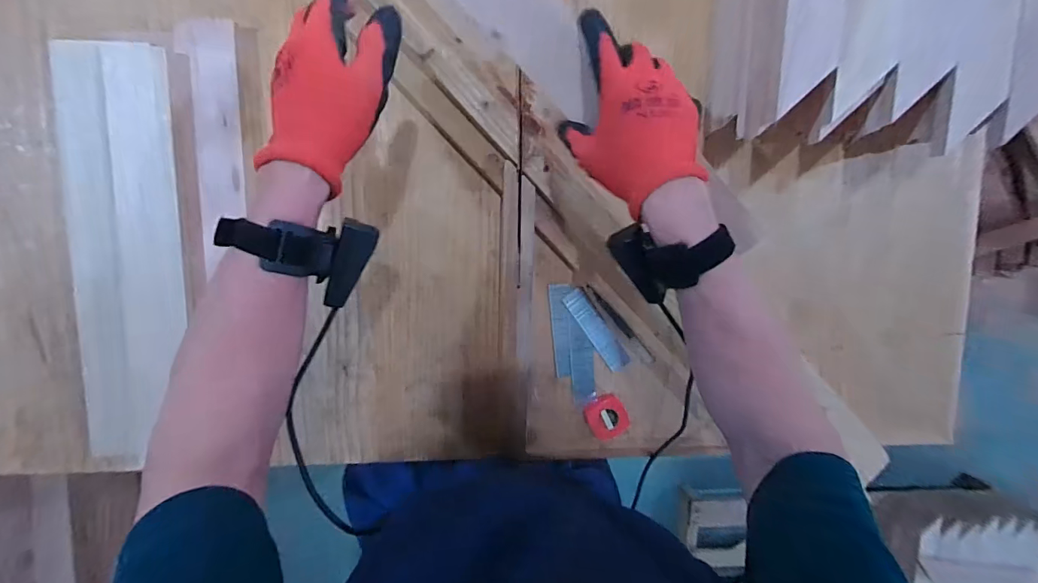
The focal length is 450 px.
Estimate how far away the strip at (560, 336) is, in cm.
54.7
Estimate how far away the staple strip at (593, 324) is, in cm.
54.9
